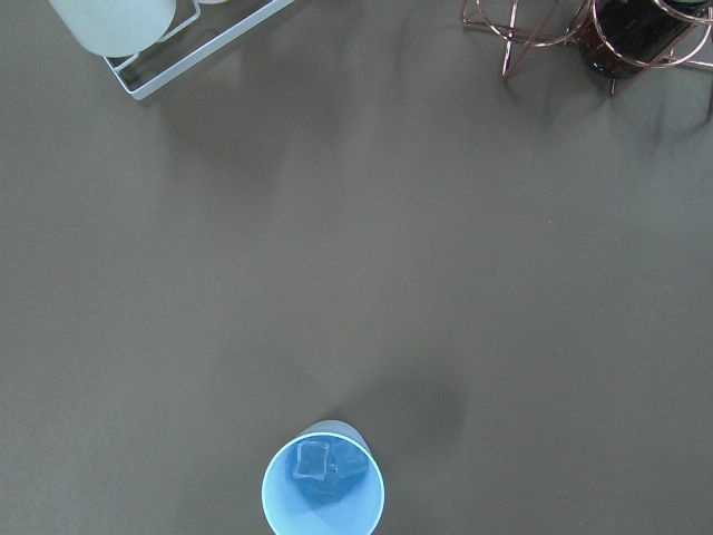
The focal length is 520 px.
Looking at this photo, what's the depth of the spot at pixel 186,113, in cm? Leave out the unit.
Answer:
42.8
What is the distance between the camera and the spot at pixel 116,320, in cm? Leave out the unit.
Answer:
41.6
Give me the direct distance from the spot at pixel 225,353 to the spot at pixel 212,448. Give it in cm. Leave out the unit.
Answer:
7.5
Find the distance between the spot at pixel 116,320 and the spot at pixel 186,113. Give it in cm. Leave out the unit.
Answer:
17.8
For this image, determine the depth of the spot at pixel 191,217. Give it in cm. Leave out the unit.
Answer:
42.2
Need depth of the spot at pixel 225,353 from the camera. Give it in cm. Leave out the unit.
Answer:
41.4
